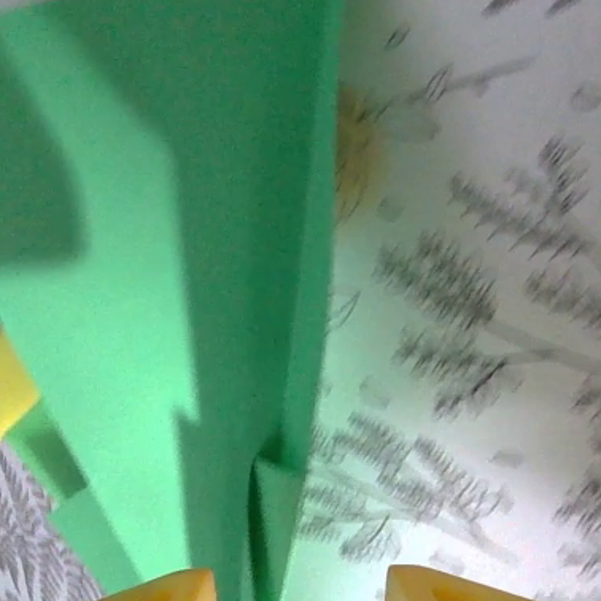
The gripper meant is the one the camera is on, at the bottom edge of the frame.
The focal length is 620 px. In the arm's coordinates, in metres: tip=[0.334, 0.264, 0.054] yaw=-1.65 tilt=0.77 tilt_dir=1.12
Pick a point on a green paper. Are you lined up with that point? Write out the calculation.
Green paper: at (121, 145)
Spot straight below the gripper: (437, 509)
Error right in the picture: about -0.049 m
Error up in the picture: about 0.071 m
Picture right, in the arm's axes = (cos(yaw), sin(yaw)) = (cos(-1.65), sin(-1.65)) = (-0.079, -0.997)
Picture up, in the arm's axes = (-sin(yaw), cos(yaw)) = (0.997, -0.079)
Move = error right * picture right + error up * picture up = -0.049 * (-0.079, -0.997) + 0.071 * (0.997, -0.079) = (0.075, 0.043) m
New position = tip + move = (0.334, 0.264) + (0.075, 0.043) = (0.409, 0.307) m
Distance to move = sqrt(0.075^2 + 0.043^2) = 0.086 m
Lined up (within 0.02 m)? 0.086 >= 0.02, so no
